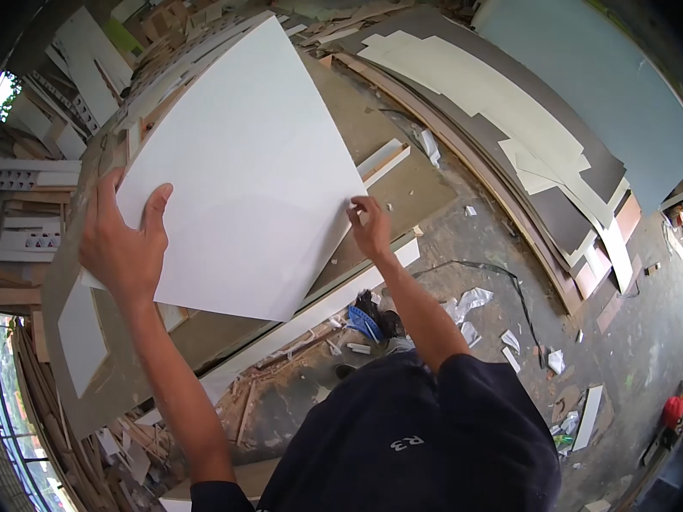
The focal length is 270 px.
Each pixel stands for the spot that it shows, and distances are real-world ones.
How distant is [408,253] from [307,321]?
2.058ft

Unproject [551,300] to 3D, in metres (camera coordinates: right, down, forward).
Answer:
(1.217, 0.238, 1.152)

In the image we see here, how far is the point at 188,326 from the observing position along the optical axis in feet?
2.200

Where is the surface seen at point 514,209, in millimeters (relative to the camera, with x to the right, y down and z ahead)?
(981, -276, 1250)

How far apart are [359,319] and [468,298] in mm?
588

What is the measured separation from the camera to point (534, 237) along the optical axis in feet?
3.912

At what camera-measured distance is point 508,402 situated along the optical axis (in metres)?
0.222

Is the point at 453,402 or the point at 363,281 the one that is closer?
the point at 453,402

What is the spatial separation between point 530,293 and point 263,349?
1.518 m

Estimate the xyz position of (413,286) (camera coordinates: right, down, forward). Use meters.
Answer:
(0.129, 0.055, 0.461)

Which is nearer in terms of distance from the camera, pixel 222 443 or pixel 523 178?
pixel 222 443

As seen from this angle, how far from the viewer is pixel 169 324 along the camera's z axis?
0.673 m

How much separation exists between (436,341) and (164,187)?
0.429 m

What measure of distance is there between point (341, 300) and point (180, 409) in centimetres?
113.8

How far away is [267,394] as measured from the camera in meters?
1.339

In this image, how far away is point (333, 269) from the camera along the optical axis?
2.121 feet

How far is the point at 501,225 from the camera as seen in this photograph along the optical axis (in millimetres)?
1321

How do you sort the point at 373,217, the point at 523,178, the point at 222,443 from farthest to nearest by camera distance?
the point at 523,178
the point at 373,217
the point at 222,443

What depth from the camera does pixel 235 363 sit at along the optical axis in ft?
4.284

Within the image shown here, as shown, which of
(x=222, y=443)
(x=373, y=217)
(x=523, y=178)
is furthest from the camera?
(x=523, y=178)

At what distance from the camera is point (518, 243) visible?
128.8 cm

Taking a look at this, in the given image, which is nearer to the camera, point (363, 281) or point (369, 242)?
point (369, 242)

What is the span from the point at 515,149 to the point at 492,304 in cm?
96.9
